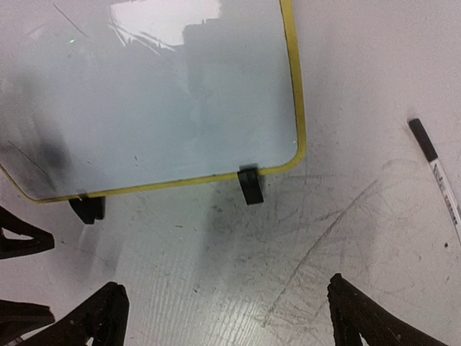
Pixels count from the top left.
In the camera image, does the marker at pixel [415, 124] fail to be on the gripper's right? No.
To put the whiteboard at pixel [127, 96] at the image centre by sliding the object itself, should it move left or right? Right.
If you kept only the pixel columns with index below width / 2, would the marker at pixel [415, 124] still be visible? No.
